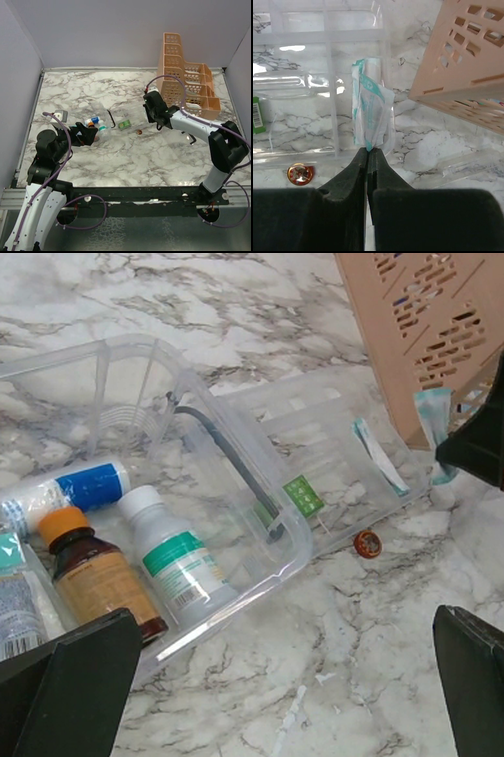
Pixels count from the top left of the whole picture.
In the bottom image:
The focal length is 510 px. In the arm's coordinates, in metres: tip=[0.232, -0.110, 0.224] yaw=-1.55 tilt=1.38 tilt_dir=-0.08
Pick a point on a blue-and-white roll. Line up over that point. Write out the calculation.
Blue-and-white roll: at (59, 491)
Spot straight below the gripper: (144, 726)
Offset right in the picture: about -0.077 m
Offset up in the picture: about 0.132 m
Picture right, in the arm's axes = (cos(yaw), sin(yaw)) = (cos(-1.55), sin(-1.55)) = (0.021, -1.000)
Picture up, in the arm's axes = (-sin(yaw), cos(yaw)) = (1.000, 0.021)
Move = offset right * picture right + offset up * picture up = -0.077 * (0.021, -1.000) + 0.132 * (1.000, 0.021) = (0.130, 0.080) m
Goal = tip + move = (0.232, -0.110) + (0.130, 0.080) = (0.362, -0.030) m
Length of the move = sqrt(0.130^2 + 0.080^2) = 0.153 m
Lined up already (within 0.02 m)? 0.153 >= 0.02, so no
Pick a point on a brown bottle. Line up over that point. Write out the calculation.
Brown bottle: at (96, 576)
Spot straight below the gripper: (144, 726)
Offset right in the picture: about -0.046 m
Offset up in the picture: about 0.074 m
Picture right, in the arm's axes = (cos(yaw), sin(yaw)) = (cos(-1.55), sin(-1.55)) = (0.021, -1.000)
Picture up, in the arm's axes = (-sin(yaw), cos(yaw)) = (1.000, 0.021)
Move = offset right * picture right + offset up * picture up = -0.046 * (0.021, -1.000) + 0.074 * (1.000, 0.021) = (0.073, 0.048) m
Goal = tip + move = (0.232, -0.110) + (0.073, 0.048) = (0.305, -0.062) m
Length of the move = sqrt(0.073^2 + 0.048^2) = 0.087 m
Lined up already (within 0.02 m)? 0.087 >= 0.02, so no
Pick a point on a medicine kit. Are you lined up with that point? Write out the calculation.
Medicine kit: at (230, 454)
Spot straight below the gripper: (144, 726)
Offset right in the picture: about 0.022 m
Offset up in the picture: about 0.169 m
Picture right, in the arm's axes = (cos(yaw), sin(yaw)) = (cos(-1.55), sin(-1.55)) = (0.021, -1.000)
Picture up, in the arm's axes = (-sin(yaw), cos(yaw)) = (1.000, 0.021)
Move = offset right * picture right + offset up * picture up = 0.022 * (0.021, -1.000) + 0.169 * (1.000, 0.021) = (0.169, -0.018) m
Goal = tip + move = (0.232, -0.110) + (0.169, -0.018) = (0.401, -0.128) m
Length of the move = sqrt(0.169^2 + (-0.018)^2) = 0.170 m
Lined up (within 0.02 m)? 0.170 >= 0.02, so no
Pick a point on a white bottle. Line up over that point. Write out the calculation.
White bottle: at (181, 561)
Spot straight below the gripper: (144, 726)
Offset right in the picture: about 0.002 m
Offset up in the picture: about 0.094 m
Picture right, in the arm's axes = (cos(yaw), sin(yaw)) = (cos(-1.55), sin(-1.55)) = (0.021, -1.000)
Picture up, in the arm's axes = (-sin(yaw), cos(yaw)) = (1.000, 0.021)
Move = offset right * picture right + offset up * picture up = 0.002 * (0.021, -1.000) + 0.094 * (1.000, 0.021) = (0.094, 0.000) m
Goal = tip + move = (0.232, -0.110) + (0.094, 0.000) = (0.326, -0.110) m
Length of the move = sqrt(0.094^2 + 0.000^2) = 0.094 m
Lined up already (within 0.02 m)? 0.094 >= 0.02, so no
